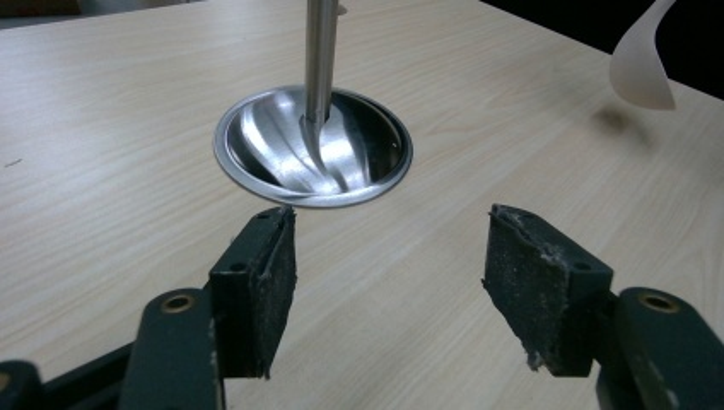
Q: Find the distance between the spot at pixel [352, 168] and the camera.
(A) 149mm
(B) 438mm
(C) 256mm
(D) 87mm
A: C
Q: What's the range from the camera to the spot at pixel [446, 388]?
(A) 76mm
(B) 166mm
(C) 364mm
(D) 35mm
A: B
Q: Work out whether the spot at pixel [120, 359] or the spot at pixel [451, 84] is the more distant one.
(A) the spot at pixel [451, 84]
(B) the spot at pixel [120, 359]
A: A
